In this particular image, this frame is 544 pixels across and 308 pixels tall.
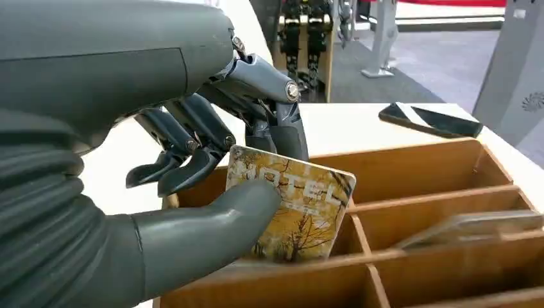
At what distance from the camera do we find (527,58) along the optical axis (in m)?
1.080

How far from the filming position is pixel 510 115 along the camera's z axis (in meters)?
1.198

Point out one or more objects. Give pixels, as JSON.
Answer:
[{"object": "card", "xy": [296, 205]}]

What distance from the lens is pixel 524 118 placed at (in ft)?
3.920

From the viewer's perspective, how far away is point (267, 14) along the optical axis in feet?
2.944

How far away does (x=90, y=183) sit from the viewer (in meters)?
0.378

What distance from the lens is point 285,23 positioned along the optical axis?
200.3 cm

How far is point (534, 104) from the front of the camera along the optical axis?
3.805 ft

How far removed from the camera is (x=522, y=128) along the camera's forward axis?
3.990 feet

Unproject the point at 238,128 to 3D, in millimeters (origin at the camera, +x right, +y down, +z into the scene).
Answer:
(-62, -51, 524)
